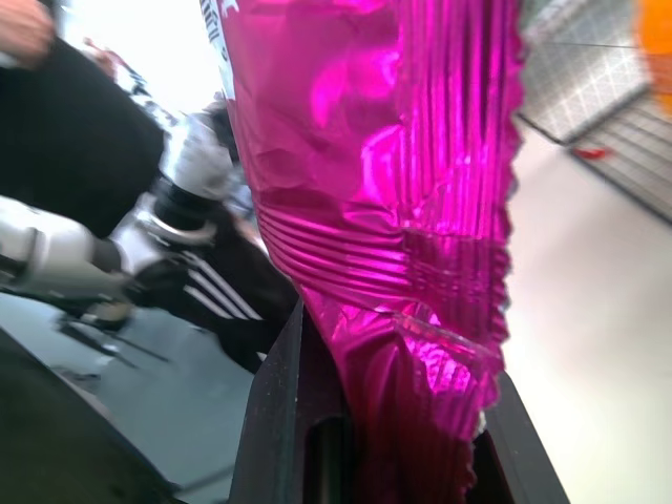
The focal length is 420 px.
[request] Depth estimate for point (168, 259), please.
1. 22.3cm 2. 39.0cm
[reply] 2
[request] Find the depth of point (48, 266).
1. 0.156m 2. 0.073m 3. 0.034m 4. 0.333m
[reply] 4
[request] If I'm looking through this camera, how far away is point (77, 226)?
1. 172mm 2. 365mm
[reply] 2
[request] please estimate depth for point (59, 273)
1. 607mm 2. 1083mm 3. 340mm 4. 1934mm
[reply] 3
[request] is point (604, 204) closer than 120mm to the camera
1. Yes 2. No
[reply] 2
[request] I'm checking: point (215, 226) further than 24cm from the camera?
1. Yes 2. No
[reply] 1
